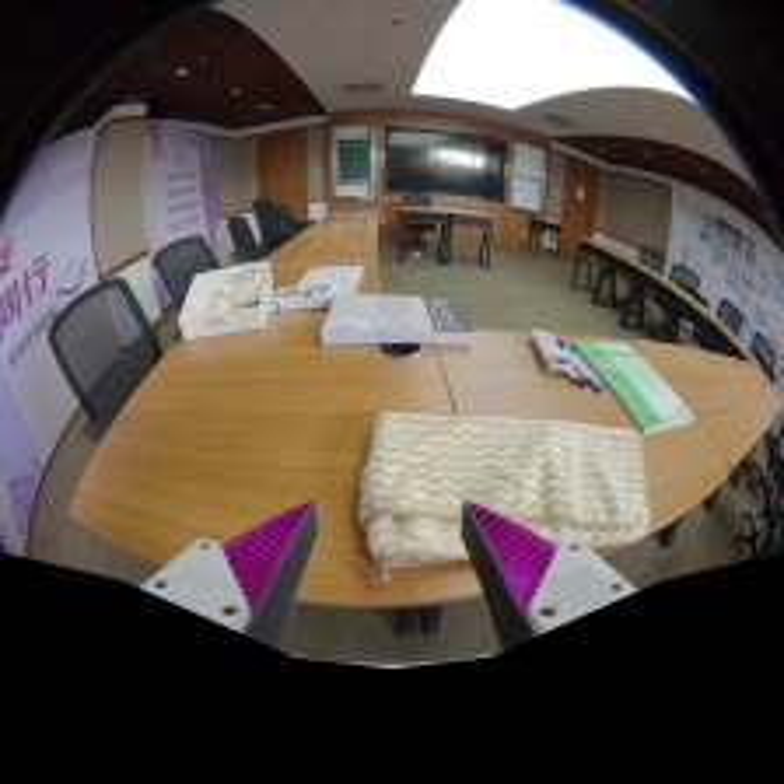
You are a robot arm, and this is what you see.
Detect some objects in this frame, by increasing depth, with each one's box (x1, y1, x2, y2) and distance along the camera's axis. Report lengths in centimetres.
1. striped folded cloth: [360, 413, 651, 581], 27.9 cm
2. green book: [574, 340, 693, 430], 45.3 cm
3. white open box: [178, 262, 273, 340], 58.5 cm
4. black mesh chair: [154, 234, 220, 308], 112.1 cm
5. black mesh chair: [228, 217, 262, 262], 172.1 cm
6. black mesh chair: [252, 200, 294, 256], 224.3 cm
7. black mesh chair: [273, 203, 315, 234], 280.6 cm
8. black desk: [399, 206, 494, 266], 350.3 cm
9. wooden door: [259, 130, 308, 220], 411.0 cm
10. black flat screen: [385, 126, 508, 203], 436.7 cm
11. wooden door: [560, 158, 598, 259], 494.0 cm
12. black desk: [528, 217, 560, 259], 495.9 cm

